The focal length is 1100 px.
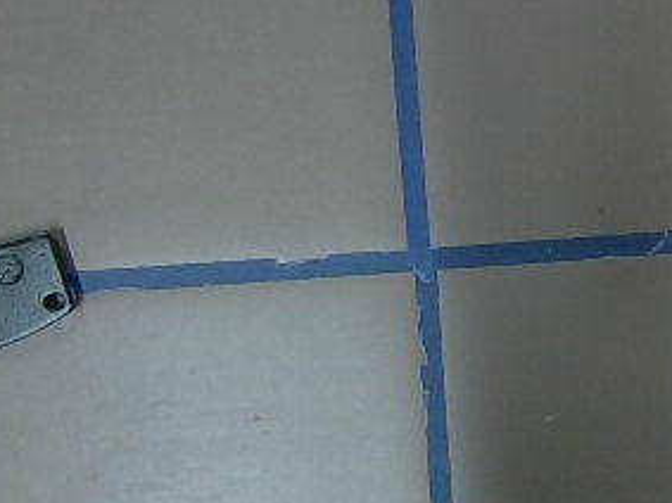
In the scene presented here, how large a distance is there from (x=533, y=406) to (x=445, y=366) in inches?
1.69

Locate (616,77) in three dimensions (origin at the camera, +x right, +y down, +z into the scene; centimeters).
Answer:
(12.0, -7.5, 46.9)

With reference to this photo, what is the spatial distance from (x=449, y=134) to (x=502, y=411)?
0.404ft

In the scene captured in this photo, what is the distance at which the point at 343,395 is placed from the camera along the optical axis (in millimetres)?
485

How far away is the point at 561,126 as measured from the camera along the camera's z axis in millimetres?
472

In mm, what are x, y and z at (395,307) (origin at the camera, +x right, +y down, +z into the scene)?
(26, 24, 481)

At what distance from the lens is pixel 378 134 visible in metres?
0.479

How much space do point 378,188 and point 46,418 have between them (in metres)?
0.177

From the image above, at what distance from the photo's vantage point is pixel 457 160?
18.76 inches

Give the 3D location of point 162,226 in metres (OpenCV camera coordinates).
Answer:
(-0.073, -0.010, 0.489)

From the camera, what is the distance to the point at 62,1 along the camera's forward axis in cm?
48.9

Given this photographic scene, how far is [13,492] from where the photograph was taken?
49.9 cm

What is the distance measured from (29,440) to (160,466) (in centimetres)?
5.8

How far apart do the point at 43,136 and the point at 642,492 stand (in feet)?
0.991

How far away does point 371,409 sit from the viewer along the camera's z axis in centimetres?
48.4

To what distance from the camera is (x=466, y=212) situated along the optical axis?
0.477 meters

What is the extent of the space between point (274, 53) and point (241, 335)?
0.398ft

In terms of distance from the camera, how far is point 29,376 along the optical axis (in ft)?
1.629
